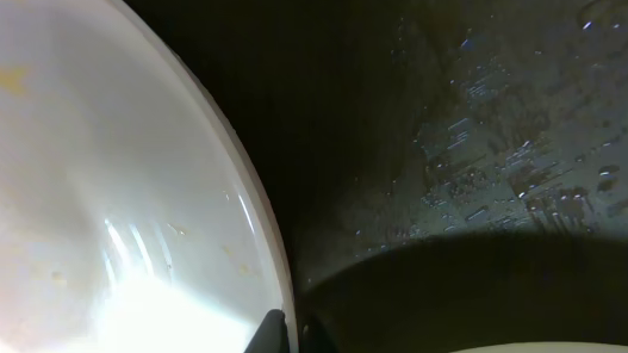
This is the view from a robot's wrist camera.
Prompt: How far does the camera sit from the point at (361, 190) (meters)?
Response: About 0.095 m

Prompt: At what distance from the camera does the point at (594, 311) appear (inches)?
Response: About 3.6 in

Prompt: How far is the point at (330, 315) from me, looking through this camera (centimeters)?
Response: About 10.6 cm

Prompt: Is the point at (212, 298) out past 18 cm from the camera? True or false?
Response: False

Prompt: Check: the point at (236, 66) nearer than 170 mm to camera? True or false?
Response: True

